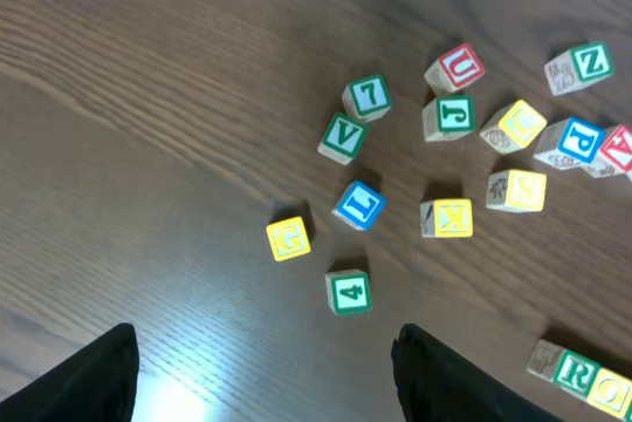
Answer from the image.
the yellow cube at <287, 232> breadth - 29 millimetres
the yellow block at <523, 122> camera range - 309 millimetres
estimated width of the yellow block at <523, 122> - 30 millimetres
